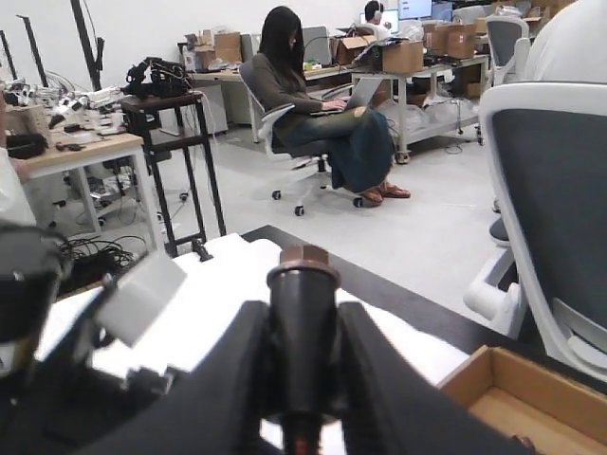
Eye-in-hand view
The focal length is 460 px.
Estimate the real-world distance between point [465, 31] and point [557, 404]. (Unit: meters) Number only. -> 3.64
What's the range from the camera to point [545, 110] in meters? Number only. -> 0.60
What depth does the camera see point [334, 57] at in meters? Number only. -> 3.73
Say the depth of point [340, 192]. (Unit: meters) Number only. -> 3.19
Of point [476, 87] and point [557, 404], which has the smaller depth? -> point [557, 404]
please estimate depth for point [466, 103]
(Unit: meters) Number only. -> 3.94
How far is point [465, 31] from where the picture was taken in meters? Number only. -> 3.56
